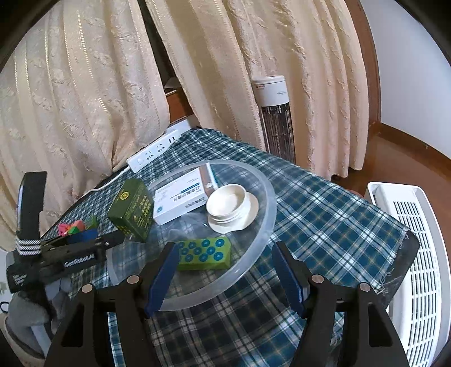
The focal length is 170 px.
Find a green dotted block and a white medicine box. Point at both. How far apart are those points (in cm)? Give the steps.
Green dotted block: pixel (206, 254), depth ~ 16.4 cm
White medicine box: pixel (180, 198), depth ~ 22.7 cm
Gap across the image ~ 6.9 cm
Depth gap = 22.7 - 16.4 = 6.3 cm
Distance = sqrt(gap across the image**2 + depth gap**2) = sqrt(6.9**2 + 6.3**2) = 9.3 cm
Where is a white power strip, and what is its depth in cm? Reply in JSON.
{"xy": [152, 152], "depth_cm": 46.4}
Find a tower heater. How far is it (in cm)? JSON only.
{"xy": [275, 113], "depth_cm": 52.4}
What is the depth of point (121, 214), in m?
0.176
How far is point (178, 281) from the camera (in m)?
0.164
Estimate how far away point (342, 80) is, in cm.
64.0
